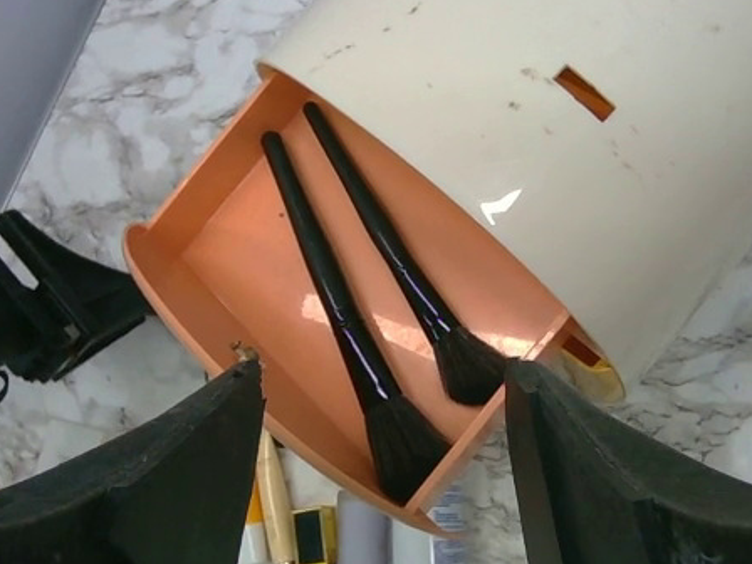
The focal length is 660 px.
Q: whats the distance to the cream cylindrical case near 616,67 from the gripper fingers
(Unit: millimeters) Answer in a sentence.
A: The gap from the gripper tips to the cream cylindrical case near 616,67 is around 140 mm.
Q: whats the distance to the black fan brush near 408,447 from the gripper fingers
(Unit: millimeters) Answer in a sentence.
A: The gap from the gripper tips to the black fan brush near 408,447 is around 111 mm.
